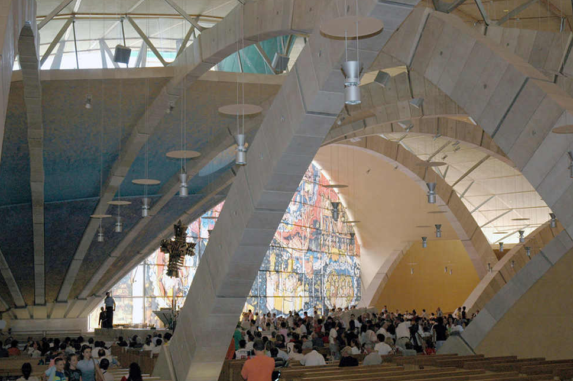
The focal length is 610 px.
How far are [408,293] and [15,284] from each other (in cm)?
2622

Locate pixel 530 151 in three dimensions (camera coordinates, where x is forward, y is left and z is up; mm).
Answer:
(9289, -3726, 601)

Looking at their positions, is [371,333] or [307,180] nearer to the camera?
[371,333]

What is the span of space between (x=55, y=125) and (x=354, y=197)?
25.7m

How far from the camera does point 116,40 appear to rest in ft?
65.0

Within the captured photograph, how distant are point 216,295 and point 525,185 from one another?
33.6 m

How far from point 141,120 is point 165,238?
13.2m

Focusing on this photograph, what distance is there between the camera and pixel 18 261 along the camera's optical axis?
26840mm

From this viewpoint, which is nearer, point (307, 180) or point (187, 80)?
point (187, 80)

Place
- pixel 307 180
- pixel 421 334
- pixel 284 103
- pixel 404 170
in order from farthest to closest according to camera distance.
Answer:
pixel 307 180 > pixel 404 170 > pixel 421 334 > pixel 284 103

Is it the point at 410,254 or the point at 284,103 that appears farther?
the point at 410,254

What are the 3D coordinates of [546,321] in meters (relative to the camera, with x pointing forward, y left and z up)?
(14.49, -6.21, -3.13)

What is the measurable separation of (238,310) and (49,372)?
3.68 meters

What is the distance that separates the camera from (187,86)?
55.4 ft

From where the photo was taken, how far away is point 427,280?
43.1m

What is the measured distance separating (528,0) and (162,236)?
20907 mm

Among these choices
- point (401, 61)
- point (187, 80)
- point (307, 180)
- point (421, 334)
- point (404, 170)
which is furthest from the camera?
point (307, 180)

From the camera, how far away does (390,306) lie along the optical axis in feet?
143

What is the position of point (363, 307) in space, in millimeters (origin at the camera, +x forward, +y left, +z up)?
(42505, -5383, -8178)

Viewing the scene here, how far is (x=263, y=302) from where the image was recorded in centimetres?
3614

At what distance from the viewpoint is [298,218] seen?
3934 cm

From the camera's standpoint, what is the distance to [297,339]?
17.7 metres

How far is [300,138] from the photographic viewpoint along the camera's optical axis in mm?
9119
